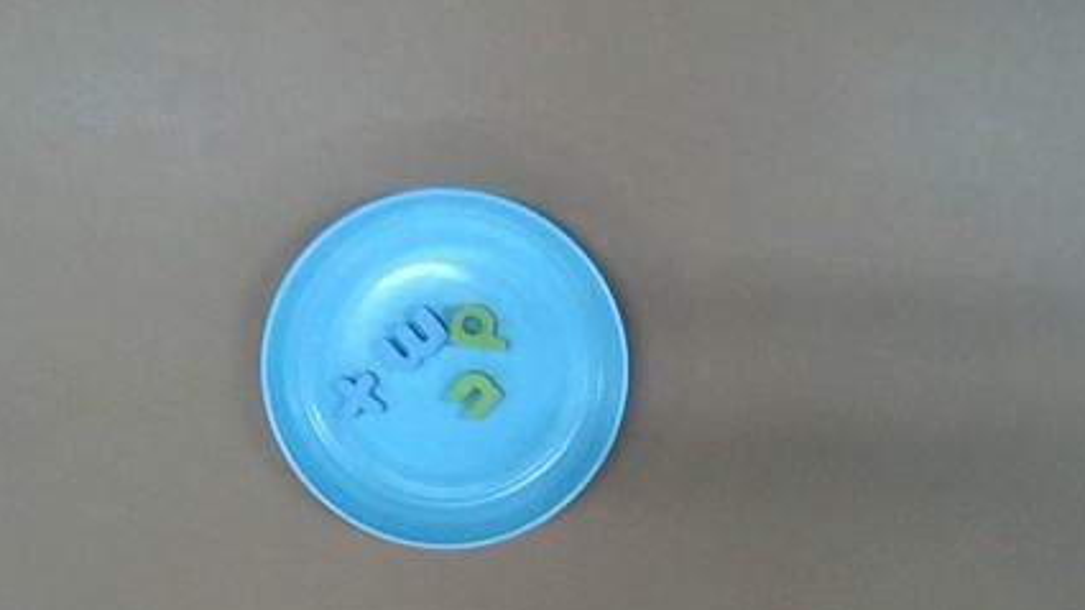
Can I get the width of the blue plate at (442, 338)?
Around 0.199 m, I'd say.
